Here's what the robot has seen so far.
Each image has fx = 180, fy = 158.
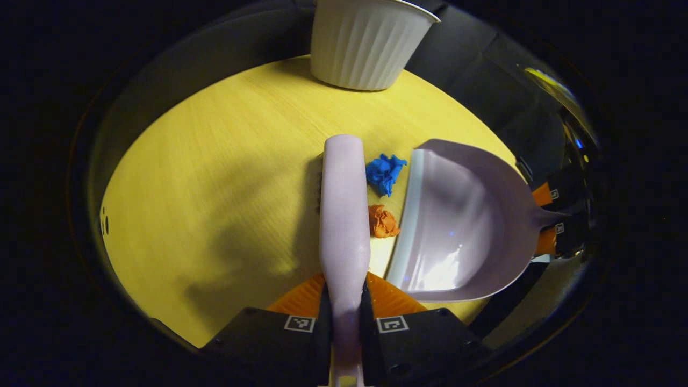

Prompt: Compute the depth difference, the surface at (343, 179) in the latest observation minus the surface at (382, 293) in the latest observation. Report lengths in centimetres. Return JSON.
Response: {"value_cm": 3.1}

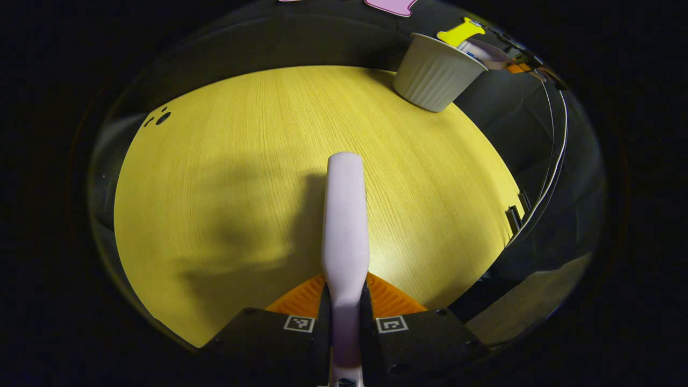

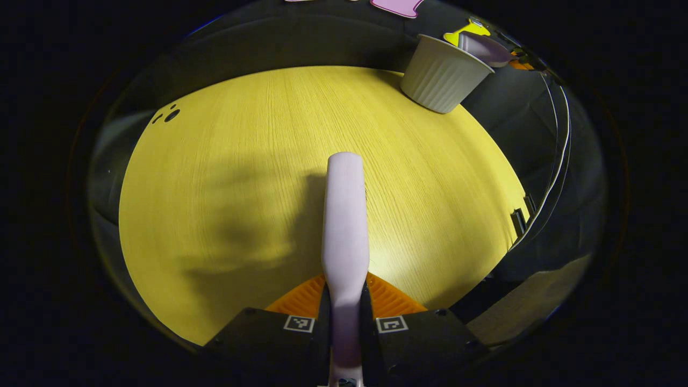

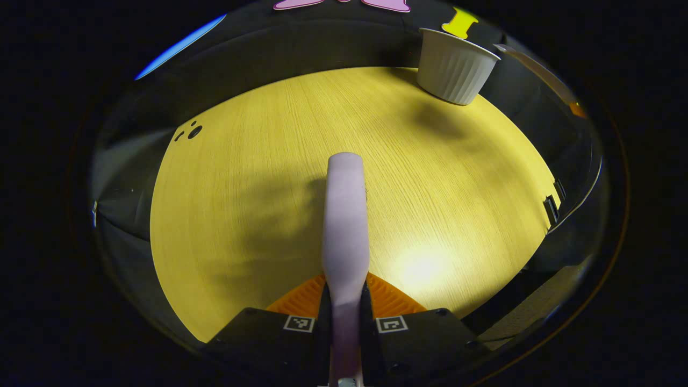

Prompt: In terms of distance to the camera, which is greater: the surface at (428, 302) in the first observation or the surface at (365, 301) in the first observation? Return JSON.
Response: {"value": "surface at (428, 302) in the first observation"}

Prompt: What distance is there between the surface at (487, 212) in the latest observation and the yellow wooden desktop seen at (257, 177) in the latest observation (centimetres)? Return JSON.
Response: {"value_cm": 34.5}

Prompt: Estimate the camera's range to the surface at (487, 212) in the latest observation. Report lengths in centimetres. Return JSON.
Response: {"value_cm": 19.5}

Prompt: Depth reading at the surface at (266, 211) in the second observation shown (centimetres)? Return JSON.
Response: {"value_cm": 17.0}

